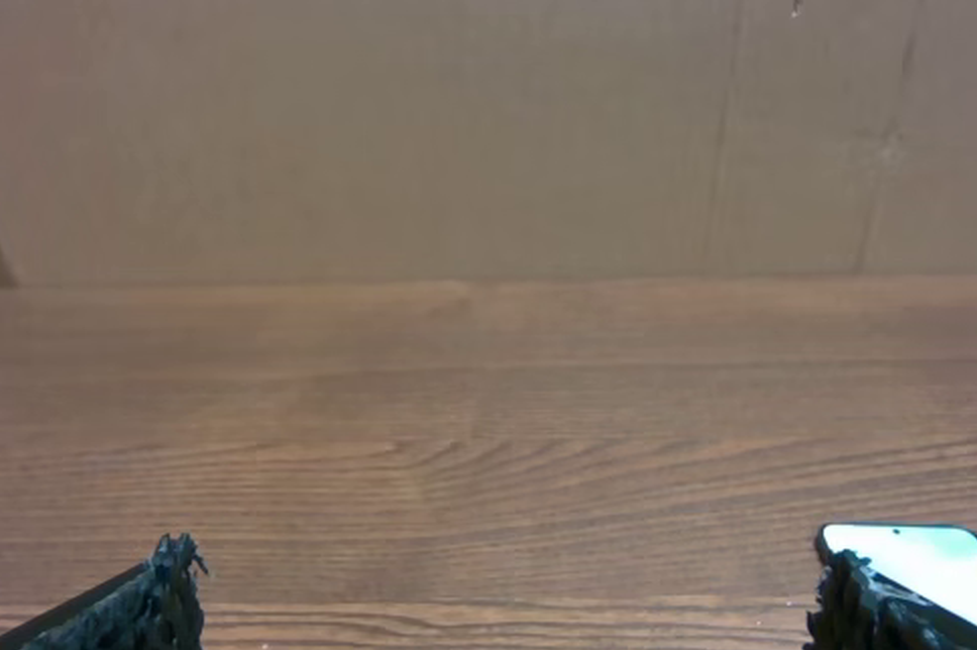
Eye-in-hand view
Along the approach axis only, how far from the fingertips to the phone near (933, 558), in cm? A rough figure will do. 16 cm
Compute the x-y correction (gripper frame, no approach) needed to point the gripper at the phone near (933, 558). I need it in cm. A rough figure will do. Right: 20 cm and down: 14 cm
